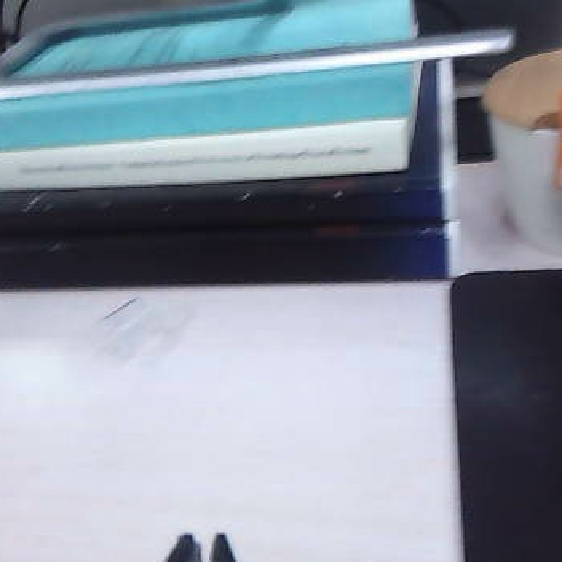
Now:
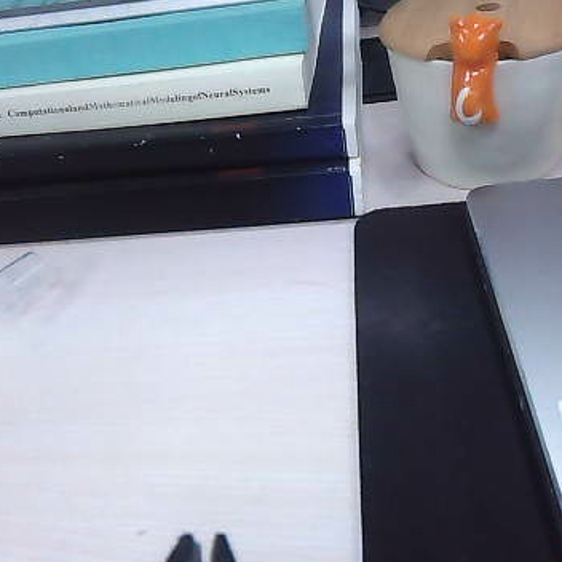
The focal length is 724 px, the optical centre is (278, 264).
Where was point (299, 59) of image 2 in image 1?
[400, 123]
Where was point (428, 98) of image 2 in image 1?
[531, 165]
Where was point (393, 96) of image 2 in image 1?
[487, 157]
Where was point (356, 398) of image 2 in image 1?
[457, 465]
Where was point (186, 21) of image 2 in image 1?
[293, 84]
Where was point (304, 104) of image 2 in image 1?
[403, 166]
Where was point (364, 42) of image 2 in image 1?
[458, 102]
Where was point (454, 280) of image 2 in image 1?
[555, 349]
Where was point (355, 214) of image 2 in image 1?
[450, 276]
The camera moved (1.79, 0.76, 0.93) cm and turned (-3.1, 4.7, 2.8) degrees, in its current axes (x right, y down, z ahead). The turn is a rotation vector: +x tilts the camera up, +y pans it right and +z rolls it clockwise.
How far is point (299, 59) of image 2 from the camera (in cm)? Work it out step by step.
Same point in image 1: (400, 123)
Lens distortion: small
With the camera's turn undone = (400, 123) rotated by (3.1, -4.7, -2.8) degrees = (333, 79)
Shift in x = 333 - 299 = 34 px
Pixels from centre = 333 - 278 = 55 px
Depth = (focal length * move right - pixels from centre * move ahead) / shift = (724 * 1.79 - 55 * 0.93) / 34 = (1295.96 - 51.15) / 34 = 1244.81 / 34 = 36.6 cm
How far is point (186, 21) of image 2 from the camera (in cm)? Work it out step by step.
Same point in image 1: (293, 84)
Lens distortion: small
With the camera's turn undone = (293, 84) rotated by (3.1, -4.7, -2.8) degrees = (223, 42)
Shift in x = 223 - 186 = 37 px
Pixels from centre = 223 - 278 = -55 px
Depth = (focal length * move right - pixels from centre * move ahead) / shift = (724 * 1.79 - (-55) * 0.93) / 37 = (1295.96 - (-51.15)) / 37 = 1347.11 / 37 = 36.4 cm
